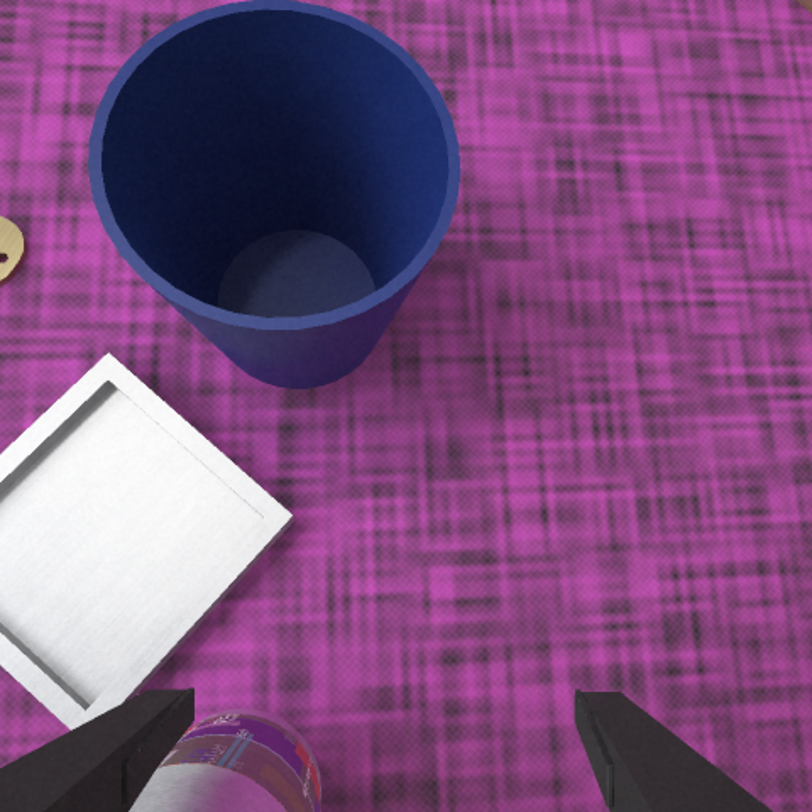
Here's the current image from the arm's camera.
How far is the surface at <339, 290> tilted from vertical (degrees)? approximately 90 deg
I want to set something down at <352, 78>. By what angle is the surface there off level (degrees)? approximately 82 deg
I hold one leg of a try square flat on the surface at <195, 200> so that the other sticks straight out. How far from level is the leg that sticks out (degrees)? approximately 8 deg
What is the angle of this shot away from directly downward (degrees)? approximately 14 deg
